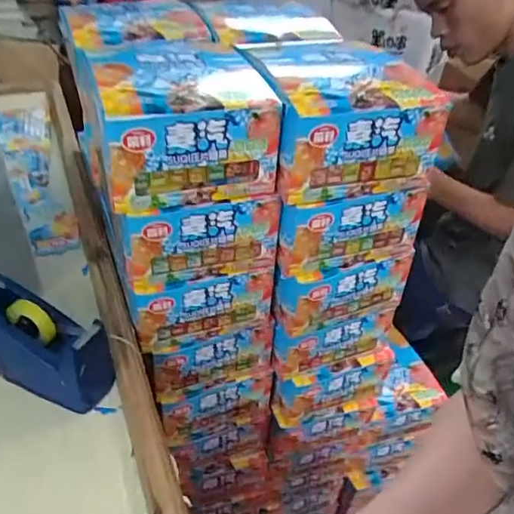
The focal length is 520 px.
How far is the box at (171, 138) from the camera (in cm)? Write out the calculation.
Edge pixels: (85, 124), (280, 122)
Physical size ≈ 19.0 cm
Size in the image = √((280 − 85)² + (124 − 122)²) = 195 px
Depth = focal length × physical size / size in the image = 520 × 19.0 / 195 = 50.7 cm
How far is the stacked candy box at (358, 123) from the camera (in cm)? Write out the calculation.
Edge pixels: (240, 49), (424, 184)
Physical size ≈ 23.1 cm
Size in the image = √((424 − 240)² + (184 − 49)²) = 228 px
Depth = focal length × physical size / size in the image = 520 × 23.1 / 228 = 52.7 cm
